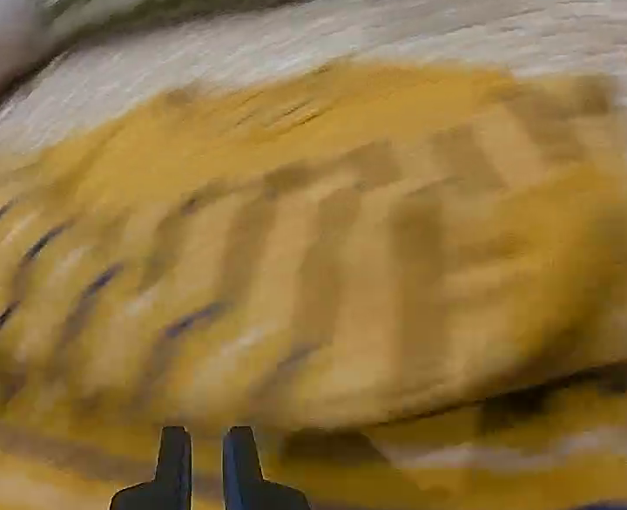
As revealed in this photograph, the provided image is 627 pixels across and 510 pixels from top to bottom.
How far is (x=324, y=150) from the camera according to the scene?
10.52 inches

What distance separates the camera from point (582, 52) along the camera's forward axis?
12.28 inches

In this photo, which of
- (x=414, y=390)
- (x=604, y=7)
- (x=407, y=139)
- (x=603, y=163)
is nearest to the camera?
(x=414, y=390)

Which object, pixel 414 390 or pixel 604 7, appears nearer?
pixel 414 390

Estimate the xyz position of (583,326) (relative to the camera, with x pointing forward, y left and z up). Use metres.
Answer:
(0.151, -0.085, -0.020)

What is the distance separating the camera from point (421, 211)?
0.656 feet

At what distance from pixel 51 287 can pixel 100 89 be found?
1.165 ft

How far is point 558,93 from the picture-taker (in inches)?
9.19

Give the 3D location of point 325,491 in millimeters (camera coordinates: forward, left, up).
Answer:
(158, -6, -74)

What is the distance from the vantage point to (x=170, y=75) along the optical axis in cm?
45.1

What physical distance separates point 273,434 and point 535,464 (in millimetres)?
88

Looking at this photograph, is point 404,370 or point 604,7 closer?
point 404,370

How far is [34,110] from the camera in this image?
50.5cm

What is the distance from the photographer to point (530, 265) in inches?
6.35

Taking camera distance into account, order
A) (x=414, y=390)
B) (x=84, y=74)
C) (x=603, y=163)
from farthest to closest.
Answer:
(x=84, y=74) → (x=603, y=163) → (x=414, y=390)

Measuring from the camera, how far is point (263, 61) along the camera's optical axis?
0.42 meters

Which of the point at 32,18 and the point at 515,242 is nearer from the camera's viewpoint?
the point at 515,242

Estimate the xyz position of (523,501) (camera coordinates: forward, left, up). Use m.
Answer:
(0.141, -0.067, -0.071)

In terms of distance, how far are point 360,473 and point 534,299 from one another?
7.6 centimetres

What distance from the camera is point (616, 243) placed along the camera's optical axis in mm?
165

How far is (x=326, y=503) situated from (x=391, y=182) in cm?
12.8

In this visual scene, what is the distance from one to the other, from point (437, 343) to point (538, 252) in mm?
45

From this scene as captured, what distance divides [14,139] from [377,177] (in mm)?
406
